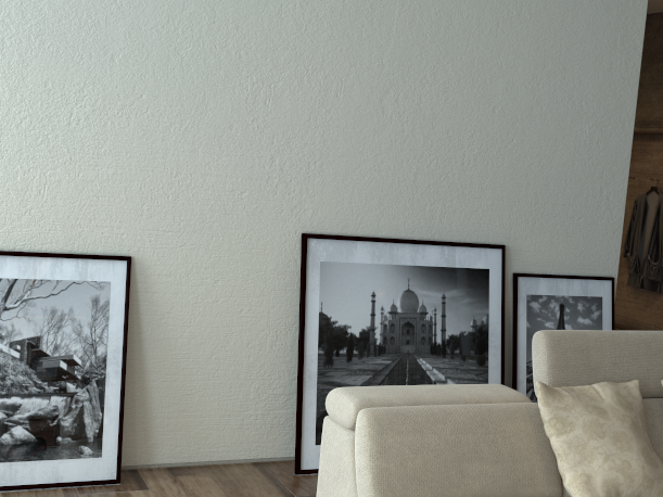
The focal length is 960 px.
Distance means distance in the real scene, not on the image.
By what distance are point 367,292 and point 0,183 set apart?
179 cm

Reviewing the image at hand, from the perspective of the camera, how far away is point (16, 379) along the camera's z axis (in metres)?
4.21

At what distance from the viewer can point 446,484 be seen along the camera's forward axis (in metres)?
3.25

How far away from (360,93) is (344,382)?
4.70 ft

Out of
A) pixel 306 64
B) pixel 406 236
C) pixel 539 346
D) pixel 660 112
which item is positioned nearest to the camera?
pixel 539 346

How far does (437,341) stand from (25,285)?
2.04 meters

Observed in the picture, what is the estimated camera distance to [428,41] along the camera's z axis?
488 cm

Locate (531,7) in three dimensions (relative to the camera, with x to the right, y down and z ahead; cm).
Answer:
(108, -130, 509)

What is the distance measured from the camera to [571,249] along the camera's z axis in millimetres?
5393

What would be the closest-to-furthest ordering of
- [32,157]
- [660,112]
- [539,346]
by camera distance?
[539,346] → [32,157] → [660,112]

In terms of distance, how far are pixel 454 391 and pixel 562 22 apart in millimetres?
2524

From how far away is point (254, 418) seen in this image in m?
4.77

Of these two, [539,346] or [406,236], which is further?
[406,236]

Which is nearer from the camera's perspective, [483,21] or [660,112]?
[483,21]

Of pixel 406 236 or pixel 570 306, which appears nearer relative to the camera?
pixel 406 236

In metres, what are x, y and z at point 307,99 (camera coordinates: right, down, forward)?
(-0.12, -0.72, 4.67)

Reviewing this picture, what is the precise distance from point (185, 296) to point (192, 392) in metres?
0.46

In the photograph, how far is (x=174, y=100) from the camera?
442 centimetres

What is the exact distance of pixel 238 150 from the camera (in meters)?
4.56

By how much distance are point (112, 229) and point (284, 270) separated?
849 mm

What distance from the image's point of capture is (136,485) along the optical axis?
14.3 feet

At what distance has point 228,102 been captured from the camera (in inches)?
178

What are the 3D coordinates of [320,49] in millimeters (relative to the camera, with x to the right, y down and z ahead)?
(-52, -969, 4662)
